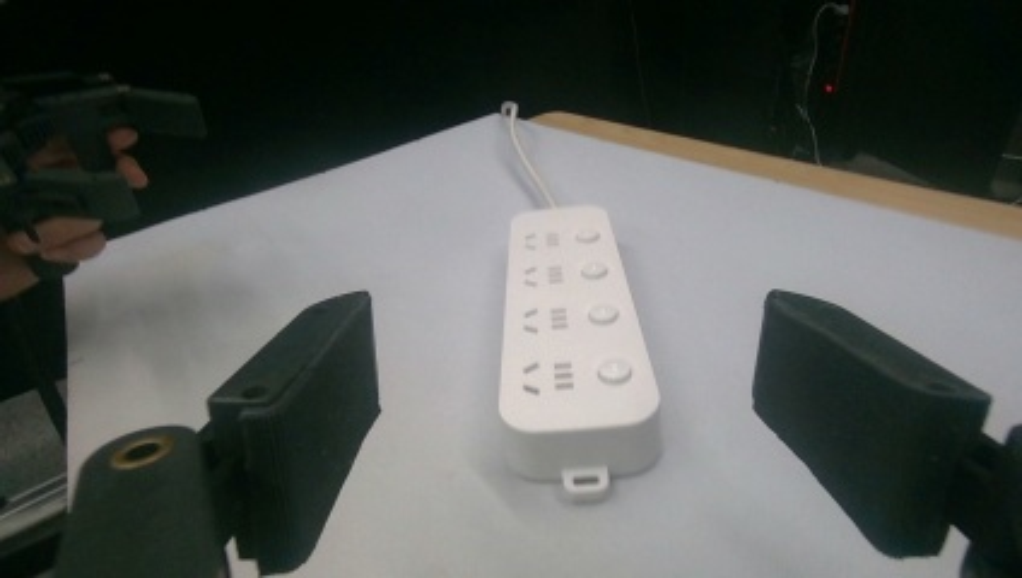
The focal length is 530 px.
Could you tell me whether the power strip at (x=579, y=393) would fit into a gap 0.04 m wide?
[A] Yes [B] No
B
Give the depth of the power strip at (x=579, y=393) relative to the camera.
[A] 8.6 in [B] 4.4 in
A
